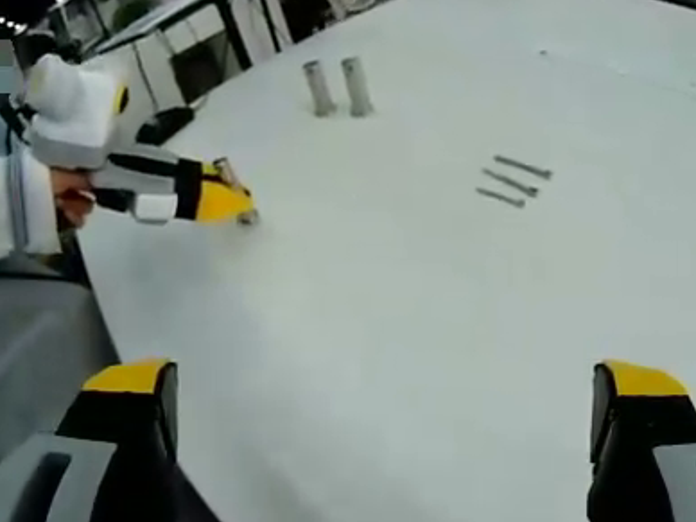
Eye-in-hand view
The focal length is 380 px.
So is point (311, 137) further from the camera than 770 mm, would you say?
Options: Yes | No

No

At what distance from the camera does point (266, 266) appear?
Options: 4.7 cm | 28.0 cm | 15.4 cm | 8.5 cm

28.0 cm

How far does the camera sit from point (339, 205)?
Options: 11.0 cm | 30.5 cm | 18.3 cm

30.5 cm

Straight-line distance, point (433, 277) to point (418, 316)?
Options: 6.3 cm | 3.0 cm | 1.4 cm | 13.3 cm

3.0 cm

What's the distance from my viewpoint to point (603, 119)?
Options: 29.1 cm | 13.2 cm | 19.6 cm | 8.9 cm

29.1 cm

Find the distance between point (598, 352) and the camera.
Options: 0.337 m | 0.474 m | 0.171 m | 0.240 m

0.171 m

